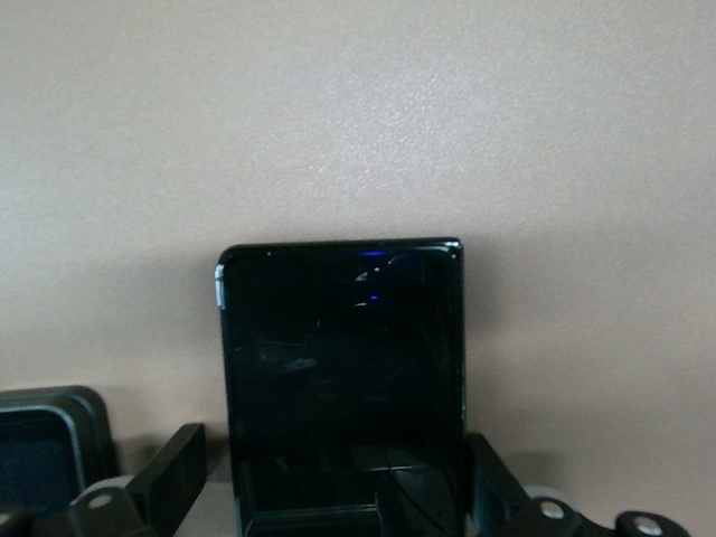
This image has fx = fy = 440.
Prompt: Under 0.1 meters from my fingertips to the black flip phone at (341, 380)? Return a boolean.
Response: true

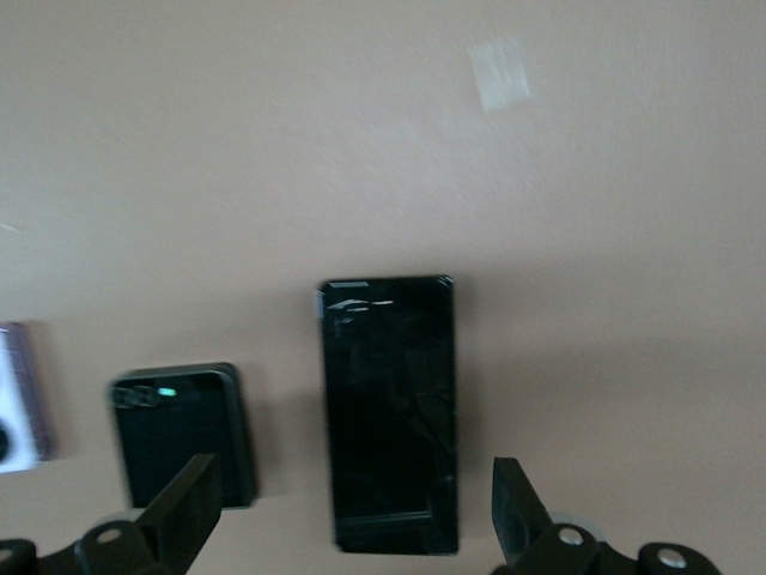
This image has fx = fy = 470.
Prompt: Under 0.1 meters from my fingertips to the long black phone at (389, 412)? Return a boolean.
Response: true

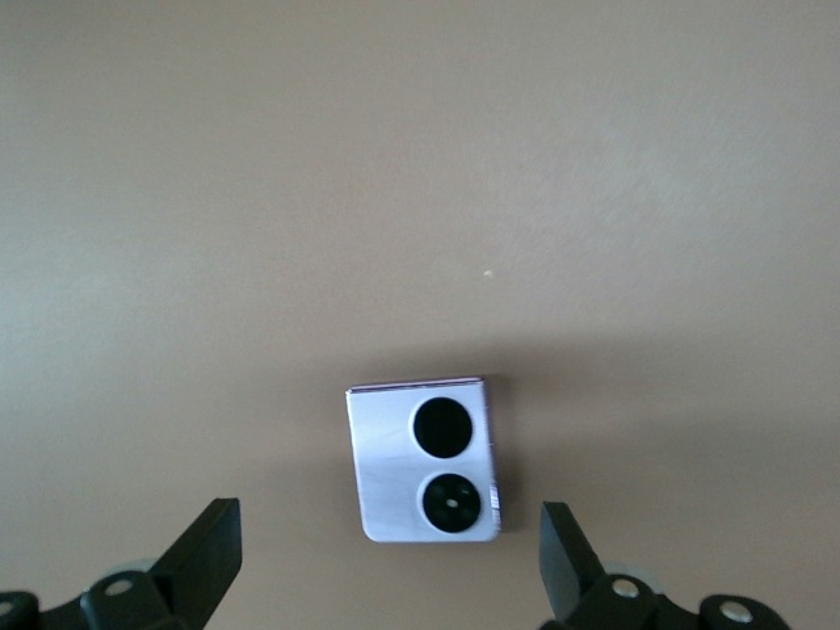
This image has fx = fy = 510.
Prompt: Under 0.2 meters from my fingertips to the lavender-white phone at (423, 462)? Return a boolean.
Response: true

